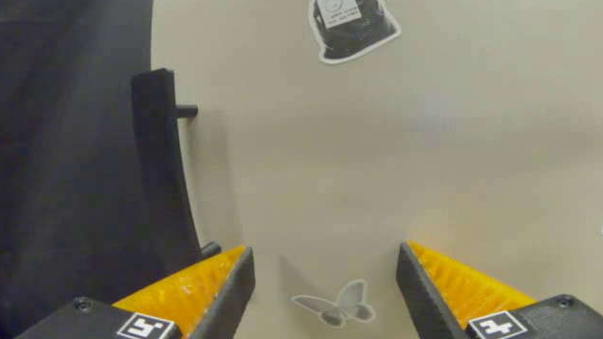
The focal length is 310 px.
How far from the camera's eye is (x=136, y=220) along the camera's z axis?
0.54 m

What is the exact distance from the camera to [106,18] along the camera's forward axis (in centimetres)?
66.1

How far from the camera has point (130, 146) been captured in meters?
0.54

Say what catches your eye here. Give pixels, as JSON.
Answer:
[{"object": "shut cabinet door", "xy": [453, 114]}]

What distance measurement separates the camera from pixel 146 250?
548 mm

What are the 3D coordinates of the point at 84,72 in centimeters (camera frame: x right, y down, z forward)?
(-58.8, -26.6, 62.9)

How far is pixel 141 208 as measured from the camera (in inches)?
21.36

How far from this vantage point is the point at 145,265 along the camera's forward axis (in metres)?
0.55

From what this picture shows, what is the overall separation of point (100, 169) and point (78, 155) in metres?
0.09

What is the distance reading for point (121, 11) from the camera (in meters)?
0.67

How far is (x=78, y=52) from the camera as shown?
0.66 m

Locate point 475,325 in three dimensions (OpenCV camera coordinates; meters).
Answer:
(0.051, 0.056, 0.071)
